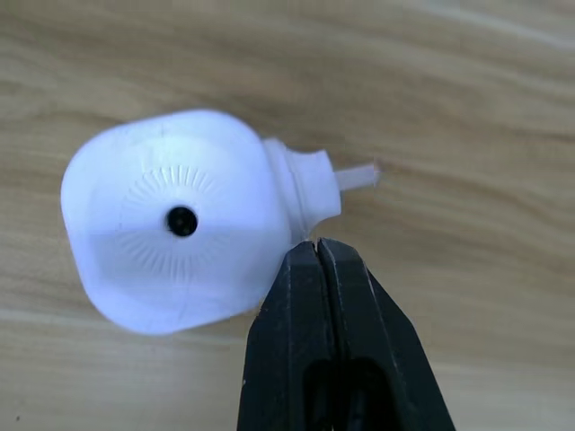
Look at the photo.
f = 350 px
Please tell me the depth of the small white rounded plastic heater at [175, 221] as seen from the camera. 10 centimeters
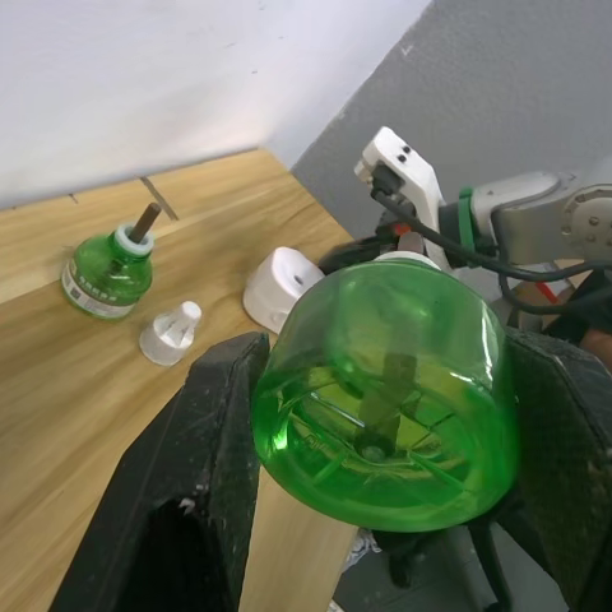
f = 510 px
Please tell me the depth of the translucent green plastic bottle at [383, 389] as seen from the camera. 8 centimeters
